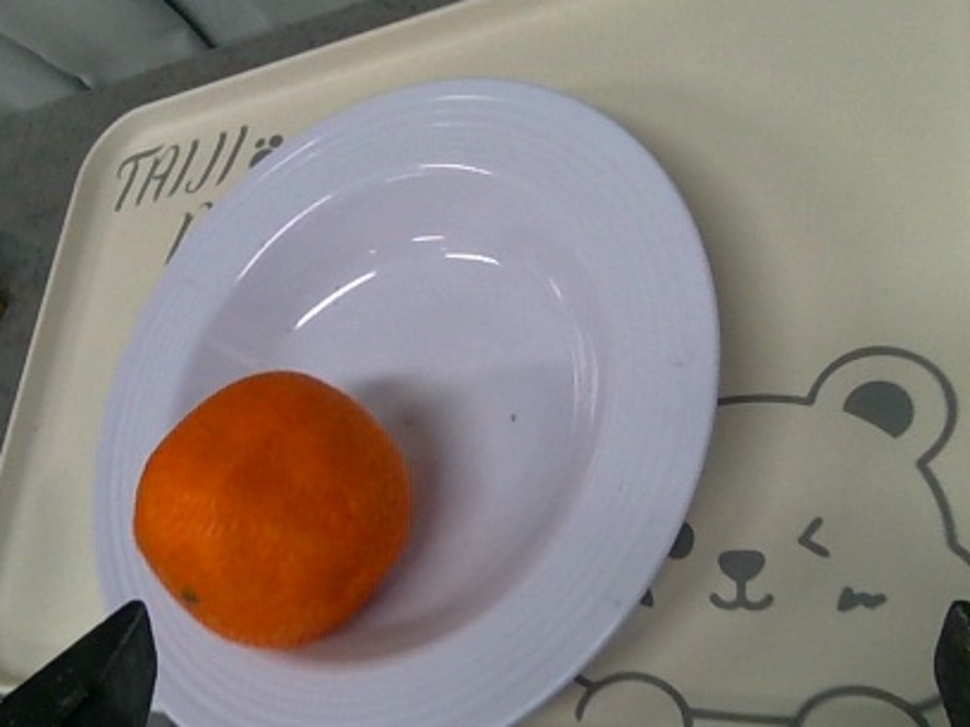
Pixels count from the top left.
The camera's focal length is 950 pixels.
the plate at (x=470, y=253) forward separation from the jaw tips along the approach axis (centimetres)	23.7
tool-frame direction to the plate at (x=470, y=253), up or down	down
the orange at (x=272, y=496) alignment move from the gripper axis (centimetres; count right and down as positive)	(-5.3, 7.1)
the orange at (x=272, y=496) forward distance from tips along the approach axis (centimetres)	12.5
